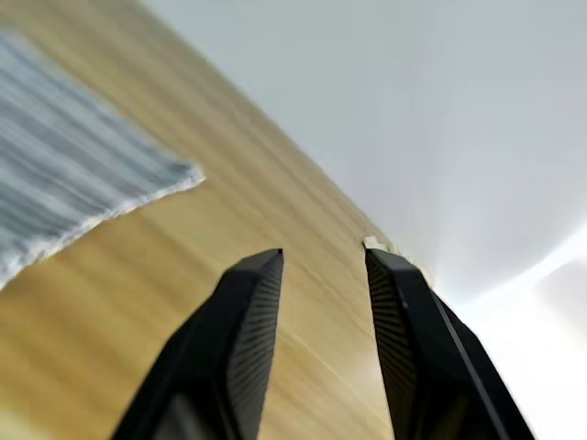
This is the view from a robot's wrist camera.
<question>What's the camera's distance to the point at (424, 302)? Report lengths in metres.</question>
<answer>0.065 metres</answer>
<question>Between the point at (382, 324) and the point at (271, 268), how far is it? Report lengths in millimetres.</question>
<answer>34 millimetres</answer>
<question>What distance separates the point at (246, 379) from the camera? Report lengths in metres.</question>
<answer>0.063 metres</answer>
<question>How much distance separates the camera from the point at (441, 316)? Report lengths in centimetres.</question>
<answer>6.3 centimetres</answer>
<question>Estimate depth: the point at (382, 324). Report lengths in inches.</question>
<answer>3.0 inches</answer>
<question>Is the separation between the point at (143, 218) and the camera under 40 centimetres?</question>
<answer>yes</answer>
